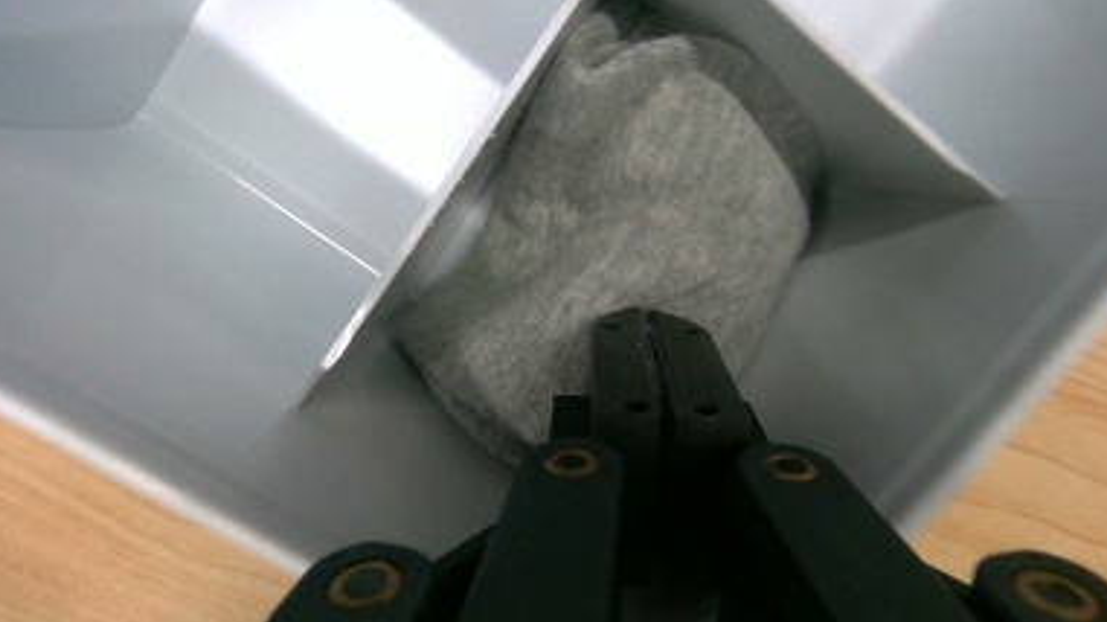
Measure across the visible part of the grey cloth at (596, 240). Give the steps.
Physical span ~ 5.0 cm
Edge pixels: (501, 185), (761, 335)
Apparent span = sqrt((761 - 501)**2 + (335 - 185)**2) = 300 px
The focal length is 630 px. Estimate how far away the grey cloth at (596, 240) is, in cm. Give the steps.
Depth = focal length * physical span / apparent span = 630 * 5.0 / 300 = 10.5 cm
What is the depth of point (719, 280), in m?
0.099
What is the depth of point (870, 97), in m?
0.084
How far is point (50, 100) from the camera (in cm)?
9.7
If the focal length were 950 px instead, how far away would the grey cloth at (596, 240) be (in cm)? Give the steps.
Depth = focal length * physical span / apparent span = 950 * 5.0 / 300 = 15.8 cm
